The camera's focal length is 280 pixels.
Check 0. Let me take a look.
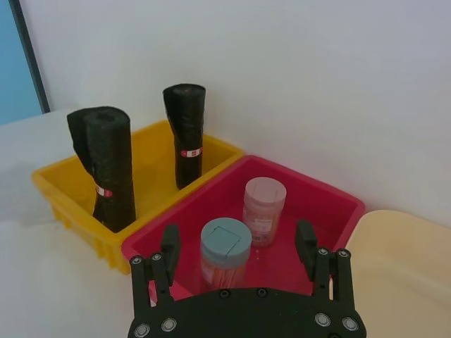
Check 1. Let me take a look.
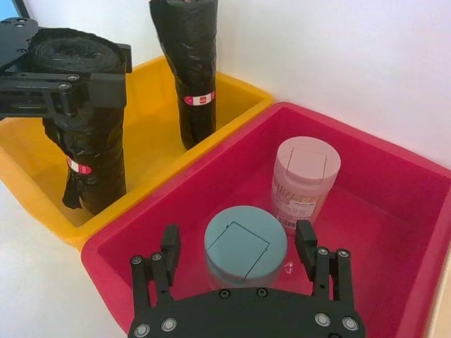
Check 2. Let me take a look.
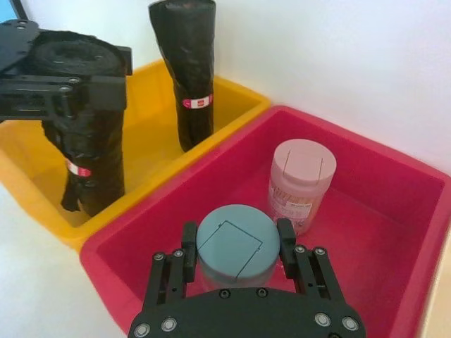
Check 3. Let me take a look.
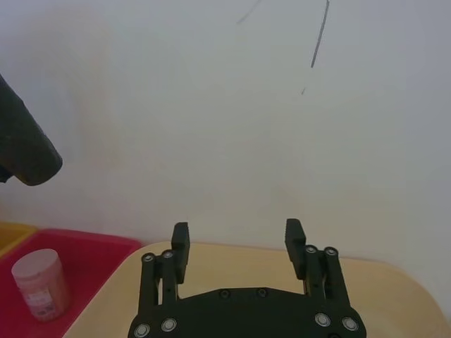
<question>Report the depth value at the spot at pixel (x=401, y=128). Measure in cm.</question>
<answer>26.1</answer>
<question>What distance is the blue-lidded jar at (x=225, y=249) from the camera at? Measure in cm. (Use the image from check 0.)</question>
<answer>24.7</answer>
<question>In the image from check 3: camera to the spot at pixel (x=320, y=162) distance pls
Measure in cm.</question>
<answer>29.4</answer>
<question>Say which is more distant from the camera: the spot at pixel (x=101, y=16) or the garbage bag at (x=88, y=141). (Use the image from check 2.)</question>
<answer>spot at pixel (x=101, y=16)</answer>
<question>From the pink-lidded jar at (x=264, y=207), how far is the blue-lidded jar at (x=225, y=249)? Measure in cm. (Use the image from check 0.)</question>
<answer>8.4</answer>
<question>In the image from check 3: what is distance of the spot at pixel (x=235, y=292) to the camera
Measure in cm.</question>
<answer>11.2</answer>
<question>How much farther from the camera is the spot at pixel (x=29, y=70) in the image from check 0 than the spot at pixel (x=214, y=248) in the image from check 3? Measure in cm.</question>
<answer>41.1</answer>
